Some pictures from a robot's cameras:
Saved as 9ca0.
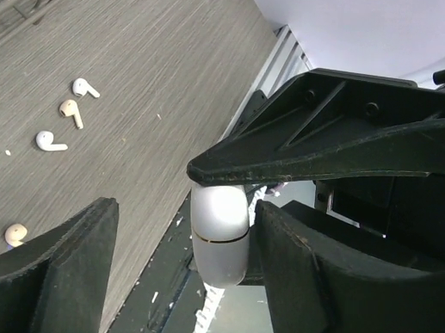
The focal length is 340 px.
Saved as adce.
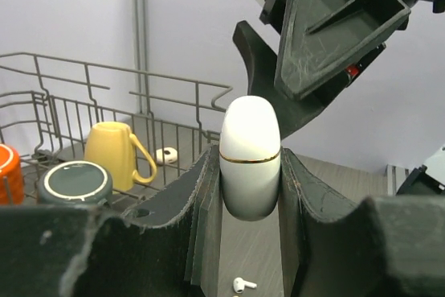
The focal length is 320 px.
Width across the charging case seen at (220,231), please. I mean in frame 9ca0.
2.2 cm
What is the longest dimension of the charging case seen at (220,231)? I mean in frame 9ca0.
4.1 cm
